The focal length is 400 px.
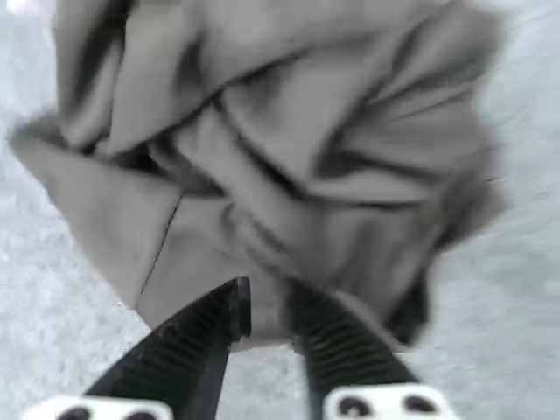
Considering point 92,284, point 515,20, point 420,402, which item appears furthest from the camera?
point 92,284

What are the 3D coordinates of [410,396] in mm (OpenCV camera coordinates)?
(25, 34, 71)

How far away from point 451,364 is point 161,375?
18.7 cm

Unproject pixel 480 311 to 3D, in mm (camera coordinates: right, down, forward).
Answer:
(106, 53, 202)

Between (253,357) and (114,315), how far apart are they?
76 millimetres

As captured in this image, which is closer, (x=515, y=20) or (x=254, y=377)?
(x=515, y=20)

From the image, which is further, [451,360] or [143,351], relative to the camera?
[451,360]

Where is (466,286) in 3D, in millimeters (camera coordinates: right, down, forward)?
(97, 40, 198)

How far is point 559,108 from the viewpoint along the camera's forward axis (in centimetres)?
16.9

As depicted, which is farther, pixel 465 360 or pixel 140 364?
pixel 465 360

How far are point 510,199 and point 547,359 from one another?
0.10m

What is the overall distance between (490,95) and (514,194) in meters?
0.05

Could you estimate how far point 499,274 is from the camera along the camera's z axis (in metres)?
0.20

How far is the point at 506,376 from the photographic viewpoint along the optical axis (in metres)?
0.22

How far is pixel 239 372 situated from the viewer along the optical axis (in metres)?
0.22

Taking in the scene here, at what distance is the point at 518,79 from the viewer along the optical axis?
0.17 m

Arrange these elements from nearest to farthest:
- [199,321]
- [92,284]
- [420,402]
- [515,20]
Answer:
[420,402], [199,321], [515,20], [92,284]

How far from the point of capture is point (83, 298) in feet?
0.66

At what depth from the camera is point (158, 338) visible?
0.301 feet

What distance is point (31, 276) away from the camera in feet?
0.64

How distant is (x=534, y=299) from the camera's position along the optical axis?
200mm

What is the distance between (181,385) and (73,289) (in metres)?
0.14

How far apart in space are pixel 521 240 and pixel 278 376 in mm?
142
